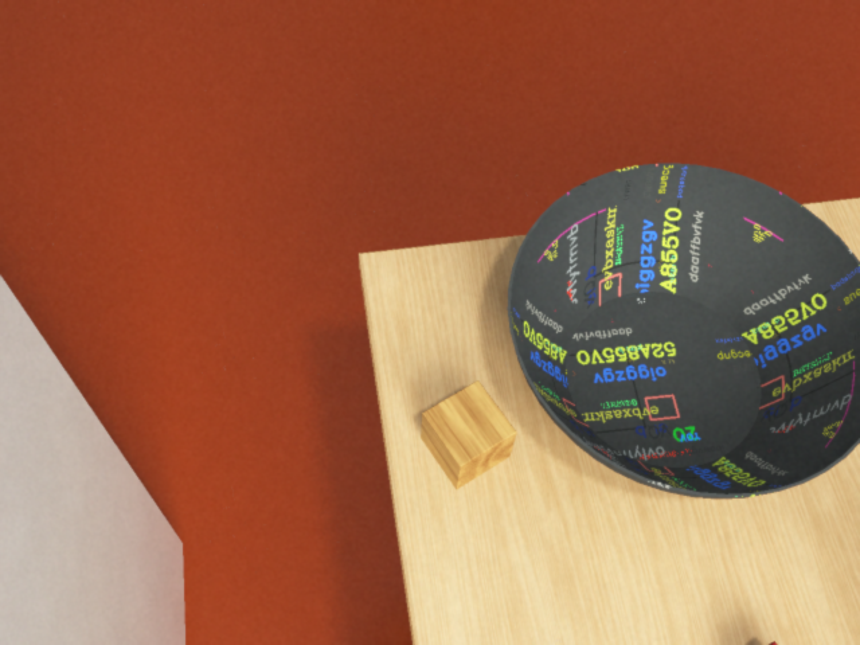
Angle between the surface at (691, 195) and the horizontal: 67 deg
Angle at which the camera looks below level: 61 deg
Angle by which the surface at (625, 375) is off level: 0 deg
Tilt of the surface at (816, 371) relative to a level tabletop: 57 deg
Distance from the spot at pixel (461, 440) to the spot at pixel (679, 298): 191 millimeters
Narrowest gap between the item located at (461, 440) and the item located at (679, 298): 21 millimeters
